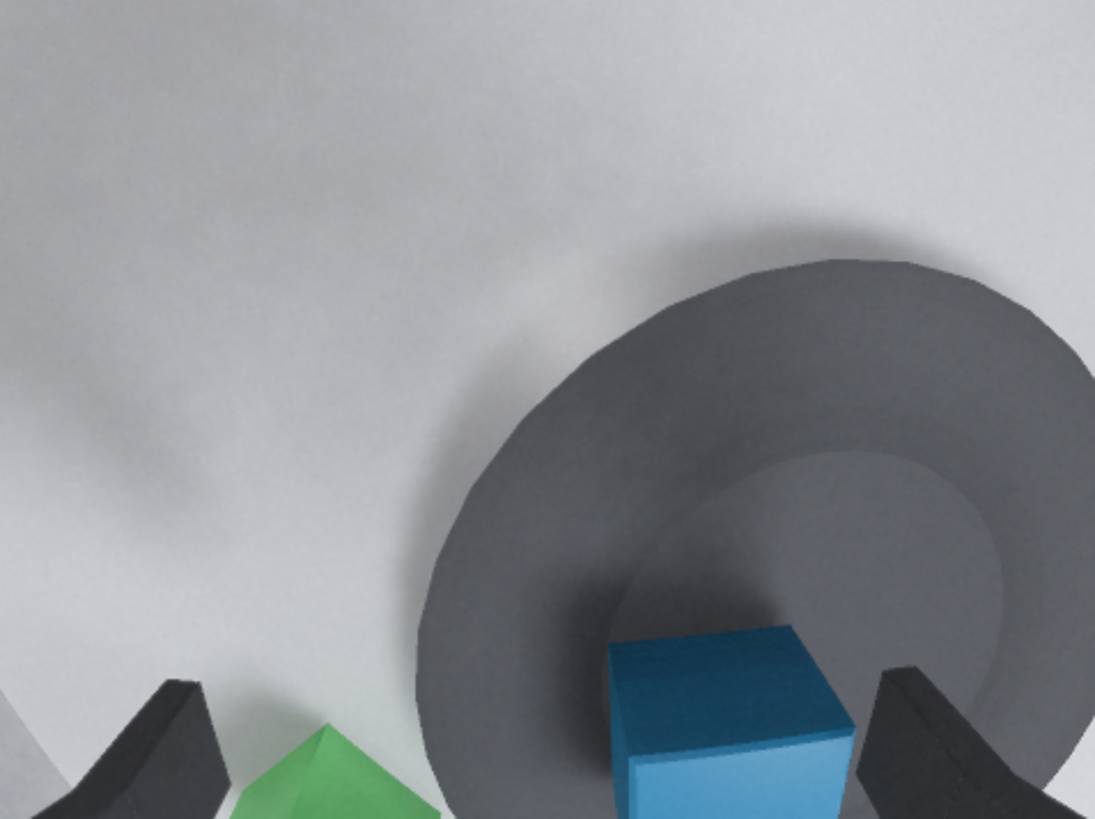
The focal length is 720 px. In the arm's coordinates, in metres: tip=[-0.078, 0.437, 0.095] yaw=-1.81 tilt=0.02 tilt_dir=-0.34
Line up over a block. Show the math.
Block: at (724, 762)
Going straight down, the gripper lands at: (540, 616)
Gap right in the image ≈ 0.031 m
Gap up in the image ≈ -0.010 m
Image right, in the arm's axes = (cos(yaw), sin(yaw)) = (cos(-1.81), sin(-1.81)) = (-0.237, -0.972)
Image up, in the arm's axes = (-sin(yaw), cos(yaw)) = (0.972, -0.237)
Move = gap right × image right + gap up × image up = 0.031 × (-0.237, -0.972) + (-0.010) × (0.972, -0.237) = (-0.017, -0.028) m
Goal = tip + move = (-0.078, 0.437) + (-0.017, -0.028) = (-0.095, 0.409) m
Distance to move = √((-0.017)² + (-0.028)²) = 0.033 m
Lined up before moving (within 0.02 m)? 0.033 ≥ 0.02, so no
